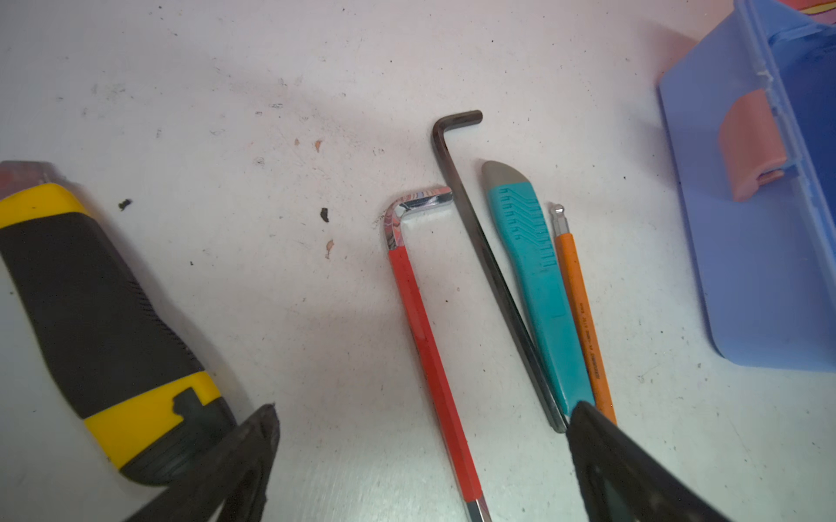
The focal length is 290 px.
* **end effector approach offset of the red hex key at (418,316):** 6.8 centimeters
